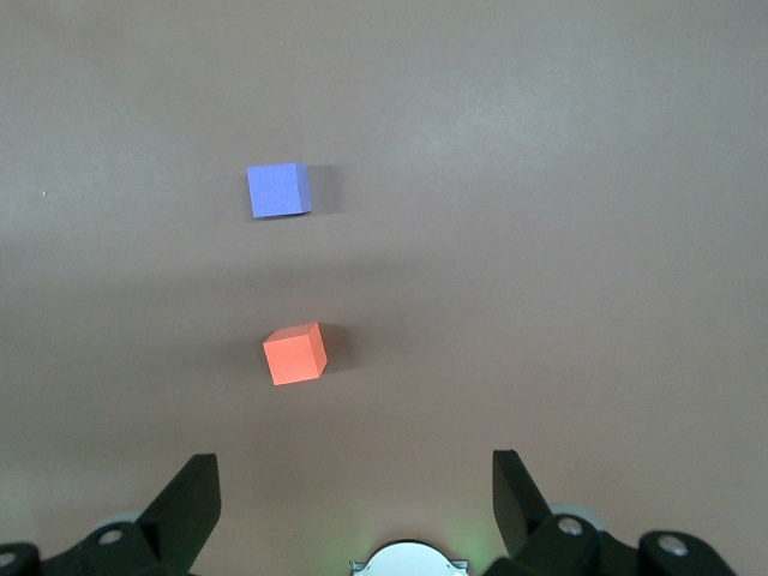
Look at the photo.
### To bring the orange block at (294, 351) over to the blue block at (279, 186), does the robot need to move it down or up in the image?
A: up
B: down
A

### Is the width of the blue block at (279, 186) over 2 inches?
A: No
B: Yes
B

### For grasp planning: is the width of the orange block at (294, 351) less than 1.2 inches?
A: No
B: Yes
A

